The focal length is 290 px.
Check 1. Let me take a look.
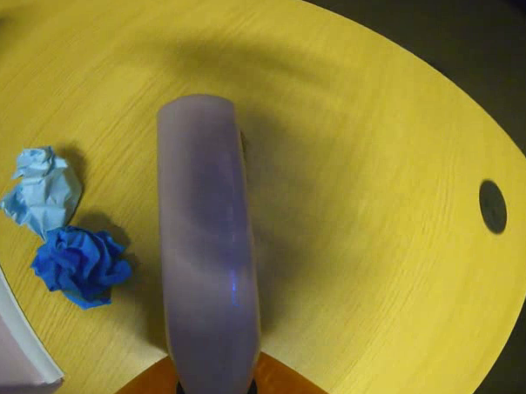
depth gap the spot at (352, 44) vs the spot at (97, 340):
8 cm.
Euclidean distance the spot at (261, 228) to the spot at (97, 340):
12 cm.
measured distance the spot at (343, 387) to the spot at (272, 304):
9 cm.
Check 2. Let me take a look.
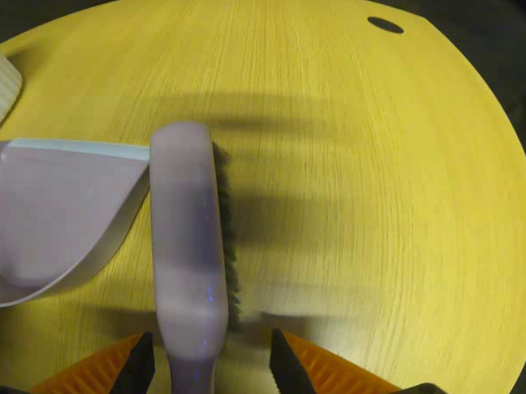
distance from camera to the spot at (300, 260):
16 cm.
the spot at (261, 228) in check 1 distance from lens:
15 cm.
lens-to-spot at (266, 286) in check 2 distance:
16 cm.
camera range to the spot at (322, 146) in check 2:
19 cm.
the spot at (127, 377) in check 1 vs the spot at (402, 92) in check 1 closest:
The spot at (127, 377) in check 1.
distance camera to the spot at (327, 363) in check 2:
10 cm.
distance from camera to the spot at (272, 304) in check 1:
14 cm.
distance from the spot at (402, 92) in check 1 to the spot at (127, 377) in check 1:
31 cm.
